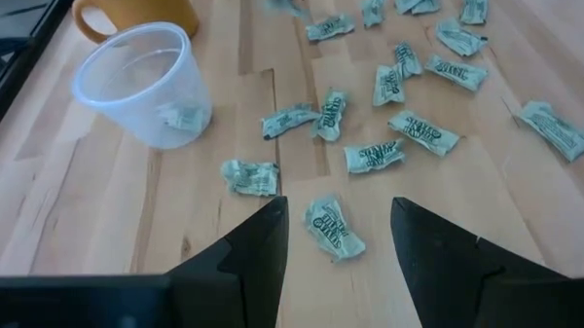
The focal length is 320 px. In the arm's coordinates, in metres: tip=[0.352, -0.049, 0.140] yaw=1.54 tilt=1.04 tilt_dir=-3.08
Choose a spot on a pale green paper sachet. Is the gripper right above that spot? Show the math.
Pale green paper sachet: at (336, 238)
Where the gripper would land: (358, 306)
Gap right in the picture ~ -0.011 m
Gap up in the picture ~ 0.047 m
Picture right, in the arm's axes = (cos(yaw), sin(yaw)) = (cos(1.54), sin(1.54)) = (0.031, 1.000)
Picture up, in the arm's axes = (-sin(yaw), cos(yaw)) = (-1.000, 0.031)
Move = gap right * picture right + gap up * picture up = -0.011 * (0.031, 1.000) + 0.047 * (-1.000, 0.031) = (-0.047, -0.010) m
Goal = tip + move = (0.352, -0.049) + (-0.047, -0.010) = (0.305, -0.059) m
Length of the move = sqrt((-0.047)**2 + (-0.010)**2) = 0.048 m
Lined up (within 0.02 m)? 0.048 >= 0.02, so no
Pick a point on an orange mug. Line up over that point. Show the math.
Orange mug: at (137, 1)
Where the gripper would land: (358, 306)
Gap right in the picture ~ -0.216 m
Gap up in the picture ~ 0.308 m
Picture right, in the arm's axes = (cos(yaw), sin(yaw)) = (cos(1.54), sin(1.54)) = (0.031, 1.000)
Picture up, in the arm's axes = (-sin(yaw), cos(yaw)) = (-1.000, 0.031)
Move = gap right * picture right + gap up * picture up = -0.216 * (0.031, 1.000) + 0.308 * (-1.000, 0.031) = (-0.315, -0.206) m
Goal = tip + move = (0.352, -0.049) + (-0.315, -0.206) = (0.037, -0.255) m
Length of the move = sqrt((-0.315)**2 + (-0.206)**2) = 0.376 m
Already lined up (within 0.02 m)? 0.376 >= 0.02, so no
